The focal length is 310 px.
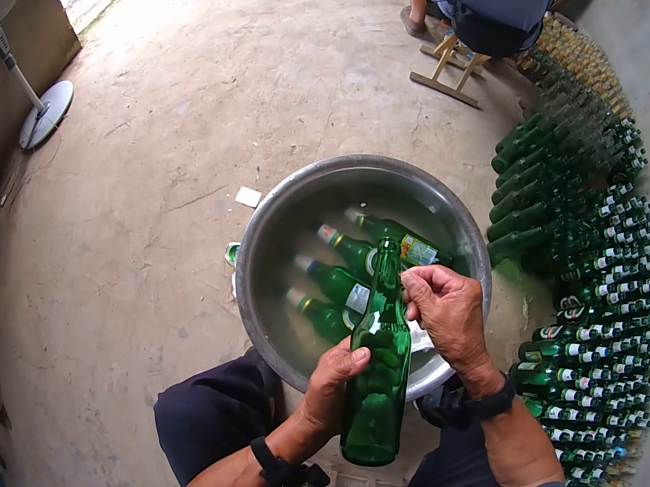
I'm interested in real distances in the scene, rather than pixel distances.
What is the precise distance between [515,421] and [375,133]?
0.920 meters

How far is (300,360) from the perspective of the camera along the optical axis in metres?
0.503

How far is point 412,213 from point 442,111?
0.668 metres

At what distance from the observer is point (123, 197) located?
0.827 m

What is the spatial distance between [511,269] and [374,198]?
0.588 meters

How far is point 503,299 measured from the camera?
2.773ft

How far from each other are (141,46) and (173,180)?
0.842m

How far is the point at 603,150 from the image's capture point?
0.859 m

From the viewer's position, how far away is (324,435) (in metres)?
0.296

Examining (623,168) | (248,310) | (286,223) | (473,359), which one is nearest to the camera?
(473,359)

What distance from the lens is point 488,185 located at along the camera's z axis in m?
0.951

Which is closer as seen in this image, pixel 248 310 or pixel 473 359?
pixel 473 359

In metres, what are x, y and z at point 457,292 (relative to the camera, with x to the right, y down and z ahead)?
(0.133, 0.051, 0.287)

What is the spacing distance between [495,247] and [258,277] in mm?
714

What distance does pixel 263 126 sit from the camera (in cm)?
93.6

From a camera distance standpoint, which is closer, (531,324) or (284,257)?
(284,257)

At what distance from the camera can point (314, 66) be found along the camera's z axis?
3.380 feet

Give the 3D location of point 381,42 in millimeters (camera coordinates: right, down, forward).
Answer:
(223, -877, 1109)

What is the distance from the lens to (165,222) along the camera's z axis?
83.2 cm

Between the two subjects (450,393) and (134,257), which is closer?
(450,393)

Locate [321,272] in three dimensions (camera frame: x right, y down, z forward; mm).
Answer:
(-8, 55, 576)

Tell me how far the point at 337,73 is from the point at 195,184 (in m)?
0.653

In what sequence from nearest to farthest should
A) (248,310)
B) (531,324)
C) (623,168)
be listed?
(248,310) < (531,324) < (623,168)
